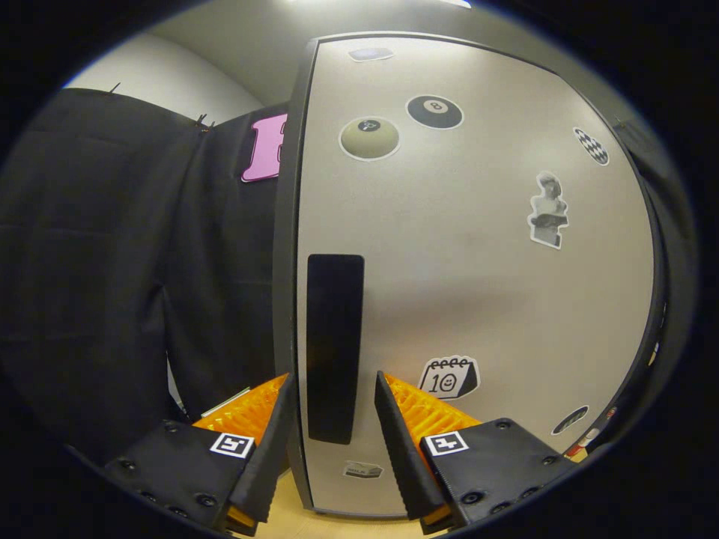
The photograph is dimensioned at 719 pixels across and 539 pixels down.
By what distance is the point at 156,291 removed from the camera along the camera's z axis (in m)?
0.671

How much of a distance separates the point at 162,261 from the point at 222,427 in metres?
0.953

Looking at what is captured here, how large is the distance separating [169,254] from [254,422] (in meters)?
0.983

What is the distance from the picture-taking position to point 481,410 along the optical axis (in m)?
0.133

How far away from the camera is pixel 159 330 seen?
2.012 ft

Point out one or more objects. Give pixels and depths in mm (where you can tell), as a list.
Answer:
- tall black handle strip [335,347]: 143 mm
- pale grey shoe cabinet door [482,284]: 138 mm
- light wooden floor [287,517]

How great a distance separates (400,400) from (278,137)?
87.5 cm

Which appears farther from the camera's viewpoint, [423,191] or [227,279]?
[227,279]

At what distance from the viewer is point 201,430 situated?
54 millimetres

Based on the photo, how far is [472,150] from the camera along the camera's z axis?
13.7 centimetres

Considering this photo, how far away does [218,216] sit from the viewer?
0.713 m

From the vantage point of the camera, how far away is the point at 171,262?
2.451 ft

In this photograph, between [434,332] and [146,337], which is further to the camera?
[146,337]

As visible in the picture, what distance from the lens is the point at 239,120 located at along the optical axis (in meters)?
0.795

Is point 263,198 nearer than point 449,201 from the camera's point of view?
No

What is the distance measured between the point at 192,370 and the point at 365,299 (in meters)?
0.856

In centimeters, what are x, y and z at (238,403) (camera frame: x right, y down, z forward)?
(-5.6, 7.3, 8.9)

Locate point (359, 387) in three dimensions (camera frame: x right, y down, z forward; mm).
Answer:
(1, 90, 147)
